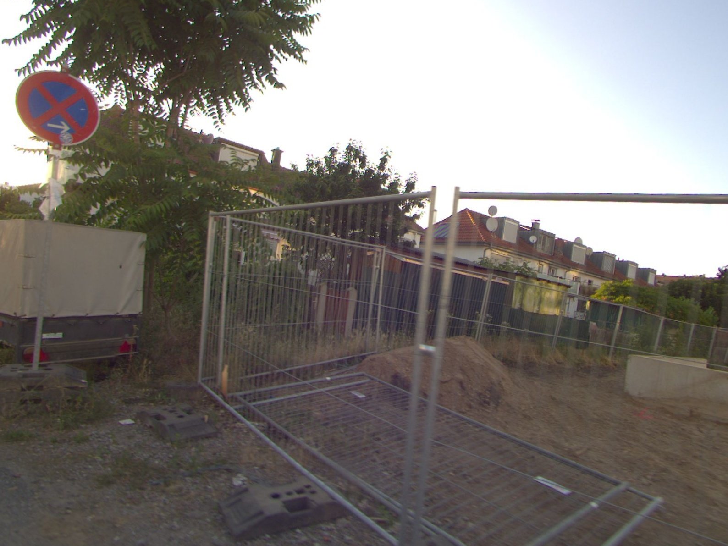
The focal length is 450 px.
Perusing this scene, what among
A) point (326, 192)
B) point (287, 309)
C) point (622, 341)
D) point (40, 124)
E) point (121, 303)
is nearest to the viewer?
point (40, 124)

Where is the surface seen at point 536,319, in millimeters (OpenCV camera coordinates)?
(5564, 1448, 14265)

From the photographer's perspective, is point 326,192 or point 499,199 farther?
point 326,192

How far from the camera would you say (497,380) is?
671 centimetres

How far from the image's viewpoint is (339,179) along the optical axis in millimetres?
11951

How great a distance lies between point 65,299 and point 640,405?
355 inches

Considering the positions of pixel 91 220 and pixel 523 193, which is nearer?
pixel 523 193

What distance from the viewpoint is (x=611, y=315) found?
20401mm

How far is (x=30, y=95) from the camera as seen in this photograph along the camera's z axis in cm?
392

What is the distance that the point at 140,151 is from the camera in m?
5.66

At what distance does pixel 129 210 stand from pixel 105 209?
112 centimetres

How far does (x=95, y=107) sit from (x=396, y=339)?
6.29 metres

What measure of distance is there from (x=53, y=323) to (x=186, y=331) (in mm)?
2381

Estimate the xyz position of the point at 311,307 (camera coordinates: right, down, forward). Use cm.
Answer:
(-120, 79, 1054)

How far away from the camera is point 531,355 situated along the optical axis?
11.6 meters

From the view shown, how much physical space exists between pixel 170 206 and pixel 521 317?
11.1 metres

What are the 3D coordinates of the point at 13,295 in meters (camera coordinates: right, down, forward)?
(-3.22, 0.20, 4.30)

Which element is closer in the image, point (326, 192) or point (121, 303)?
point (121, 303)

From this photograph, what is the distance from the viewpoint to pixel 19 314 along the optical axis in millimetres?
4310

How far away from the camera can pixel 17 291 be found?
4.31 meters

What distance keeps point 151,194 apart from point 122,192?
337 mm

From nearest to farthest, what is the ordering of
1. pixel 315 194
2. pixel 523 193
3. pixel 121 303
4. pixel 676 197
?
1. pixel 676 197
2. pixel 523 193
3. pixel 121 303
4. pixel 315 194

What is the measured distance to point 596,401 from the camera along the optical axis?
312 inches
